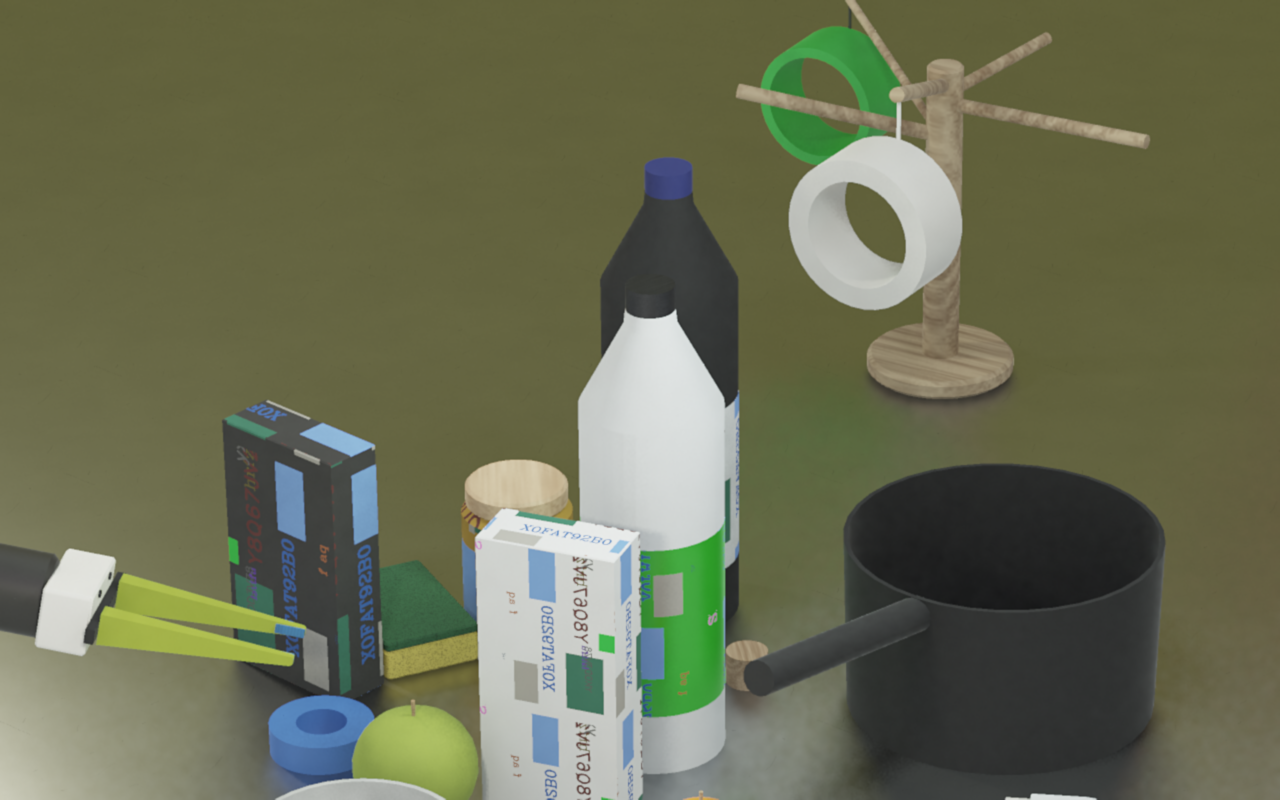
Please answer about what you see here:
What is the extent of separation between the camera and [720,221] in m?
3.73

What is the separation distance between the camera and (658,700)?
296.0 cm

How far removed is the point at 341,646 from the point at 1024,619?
43.6 cm

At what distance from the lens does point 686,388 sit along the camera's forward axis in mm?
2888

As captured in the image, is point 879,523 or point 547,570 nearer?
point 547,570

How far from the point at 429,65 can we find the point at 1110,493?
1.12 meters

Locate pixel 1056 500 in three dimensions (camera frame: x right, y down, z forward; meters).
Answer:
(0.266, 0.064, 3.101)

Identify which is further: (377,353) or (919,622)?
(377,353)

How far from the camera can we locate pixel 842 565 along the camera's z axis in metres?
3.23

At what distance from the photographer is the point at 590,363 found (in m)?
3.51

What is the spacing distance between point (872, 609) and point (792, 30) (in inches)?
47.11

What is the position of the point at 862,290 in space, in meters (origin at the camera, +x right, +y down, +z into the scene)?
(0.149, -0.073, 3.241)

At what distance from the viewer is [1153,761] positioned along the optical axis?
2.99 metres

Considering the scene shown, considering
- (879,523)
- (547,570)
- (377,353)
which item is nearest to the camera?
(547,570)

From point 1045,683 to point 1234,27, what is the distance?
49.63 inches

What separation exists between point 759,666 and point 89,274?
100.5cm

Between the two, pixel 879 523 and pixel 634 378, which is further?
pixel 879 523

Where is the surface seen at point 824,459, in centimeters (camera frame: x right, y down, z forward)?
(12.8, 4.1, 336.6)

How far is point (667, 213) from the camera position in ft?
9.98

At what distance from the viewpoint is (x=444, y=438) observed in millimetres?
3402

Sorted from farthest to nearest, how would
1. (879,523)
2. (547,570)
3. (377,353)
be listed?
1. (377,353)
2. (879,523)
3. (547,570)

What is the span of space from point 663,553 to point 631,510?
0.03m

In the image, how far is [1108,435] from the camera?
339.6cm
